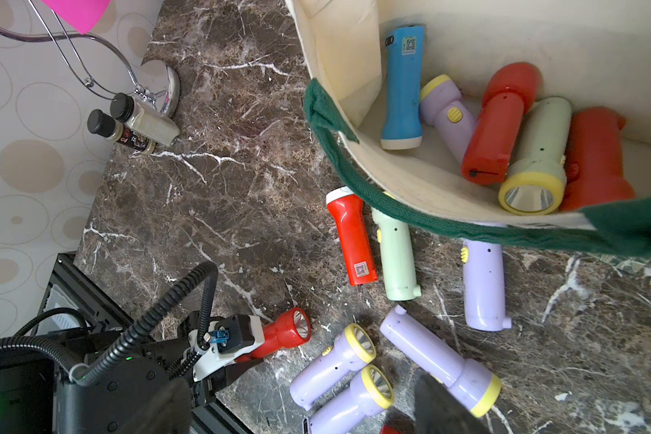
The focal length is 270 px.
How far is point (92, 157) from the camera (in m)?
0.638
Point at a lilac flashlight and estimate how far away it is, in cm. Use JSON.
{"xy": [473, 386], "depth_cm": 26.6}
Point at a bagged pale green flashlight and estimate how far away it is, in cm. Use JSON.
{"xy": [535, 182], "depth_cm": 23.2}
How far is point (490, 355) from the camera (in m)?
0.299
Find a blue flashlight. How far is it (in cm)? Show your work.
Position in the image: (401, 135)
Endpoints: (387, 87), (419, 88)
Span in pixels = sqrt((419 - 387)^2 + (88 - 87)^2) = 32 px
Real span ≈ 3.6 cm
Distance from the camera = focal length * real span / span in pixels = 270 * 3.6 / 32 = 30.4 cm
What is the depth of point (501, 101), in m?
0.267
